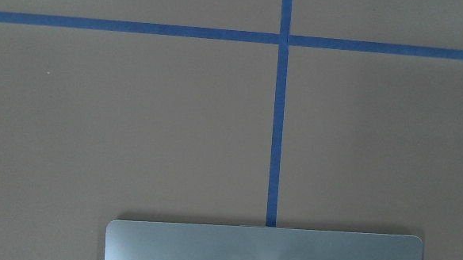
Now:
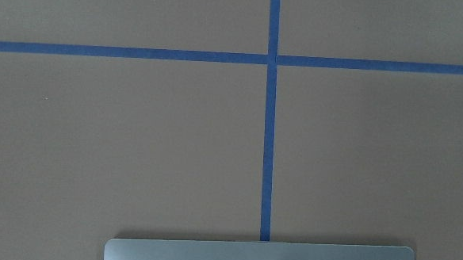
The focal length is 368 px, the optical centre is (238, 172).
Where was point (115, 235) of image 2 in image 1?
[117, 217]
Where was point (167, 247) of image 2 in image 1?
[171, 230]
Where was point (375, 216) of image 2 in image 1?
[384, 204]
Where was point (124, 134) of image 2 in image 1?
[129, 112]
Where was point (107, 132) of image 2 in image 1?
[111, 110]
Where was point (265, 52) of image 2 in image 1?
[277, 32]
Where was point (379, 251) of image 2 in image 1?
[387, 240]
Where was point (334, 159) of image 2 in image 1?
[345, 145]
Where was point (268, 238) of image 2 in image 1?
[274, 224]
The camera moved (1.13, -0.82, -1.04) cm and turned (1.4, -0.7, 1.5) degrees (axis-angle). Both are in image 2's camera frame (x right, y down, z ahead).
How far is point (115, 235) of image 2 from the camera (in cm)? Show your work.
In image 1: (117, 217)
Lens distortion: small
Corrected for the turn = (117, 217) rotated by (-1.4, 0.7, -1.5) degrees = (123, 229)
Shift in x = 123 − 115 = 8 px, too small to triangulate
Estimated depth ≈ 36.9 cm
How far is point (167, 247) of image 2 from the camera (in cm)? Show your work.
In image 1: (171, 230)
Lens distortion: small
Corrected for the turn = (171, 230) rotated by (-1.4, 0.7, -1.5) degrees = (177, 241)
Shift in x = 177 − 167 = 10 px
Pixels from centre = 177 − 238 = -61 px
Depth = (focal length × move right − pixels from centre × move ahead) ÷ shift = (368 × 1.13 − (-61) × (-1.04)) ÷ 10 = (415.84 − 63.44) ÷ 10 = 352.4 ÷ 10 = 35.2 cm
